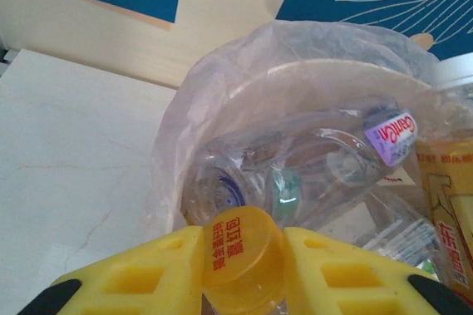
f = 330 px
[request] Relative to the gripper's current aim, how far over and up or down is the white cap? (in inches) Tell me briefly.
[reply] Move 5.3 in to the right and 0.7 in up to align with the white cap.
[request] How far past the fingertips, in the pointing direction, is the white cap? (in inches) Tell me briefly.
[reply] That'd be 4.7 in.
